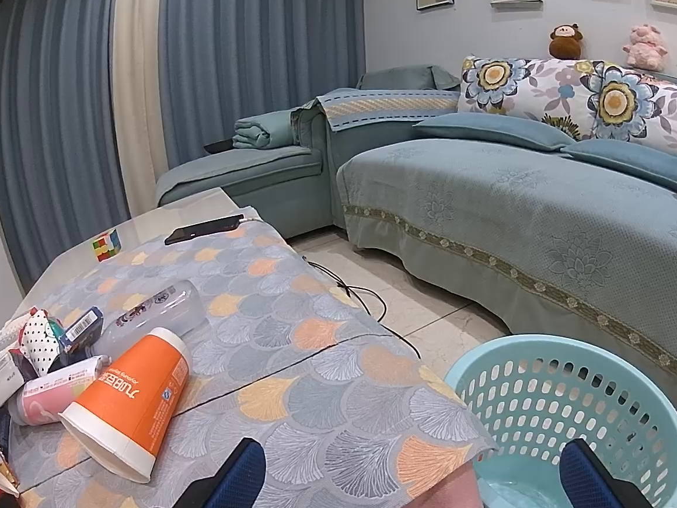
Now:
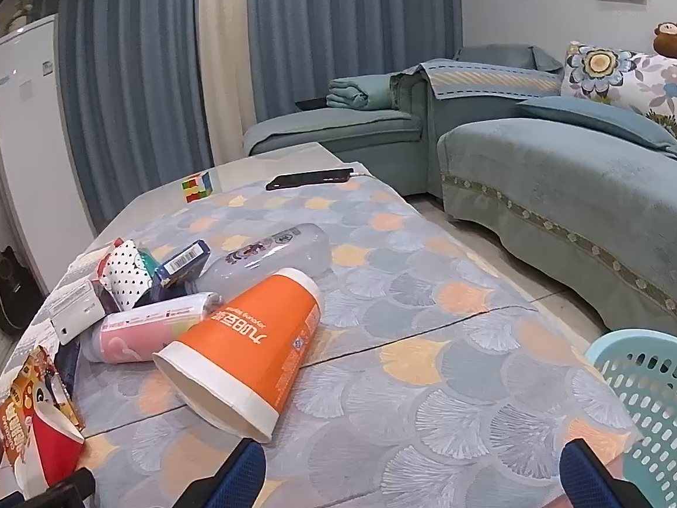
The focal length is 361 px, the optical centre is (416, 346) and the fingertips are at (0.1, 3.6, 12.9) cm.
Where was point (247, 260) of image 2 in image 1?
[133, 321]
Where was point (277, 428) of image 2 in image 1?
[155, 470]
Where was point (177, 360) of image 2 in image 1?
[74, 419]
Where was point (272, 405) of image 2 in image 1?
[148, 451]
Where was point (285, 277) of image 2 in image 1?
[155, 336]
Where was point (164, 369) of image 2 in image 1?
[68, 427]
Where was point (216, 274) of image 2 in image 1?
[109, 337]
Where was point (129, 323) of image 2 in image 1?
[42, 388]
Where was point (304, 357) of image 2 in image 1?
[176, 406]
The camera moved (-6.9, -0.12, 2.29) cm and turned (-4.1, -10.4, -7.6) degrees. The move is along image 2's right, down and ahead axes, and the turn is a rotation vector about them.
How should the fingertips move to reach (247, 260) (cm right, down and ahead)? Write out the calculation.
Match in image 1: (133, 321)
Lens distortion: too large to triangulate
Depth ≈ 29.3 cm
Right of the camera ≈ -15.3 cm
Down from the camera ≈ -7.8 cm
From the fingertips = (right, down, depth) - fingertips = (-15.3, -7.8, 29.3) - (0.1, 3.6, 12.9) = (-15.4, -11.4, 16.4) cm
Is that point where the fingertips would close? no
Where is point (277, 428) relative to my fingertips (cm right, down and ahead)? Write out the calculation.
Match in image 1: (155, 470)
Lens distortion: too large to triangulate
Depth ≈ 21.1 cm
Right of the camera ≈ -8.8 cm
Down from the camera ≈ 5.2 cm
From the fingertips = (right, down, depth) - fingertips = (-8.8, 5.2, 21.1) - (0.1, 3.6, 12.9) = (-8.9, 1.6, 8.2) cm
Is that point where the fingertips would close? no
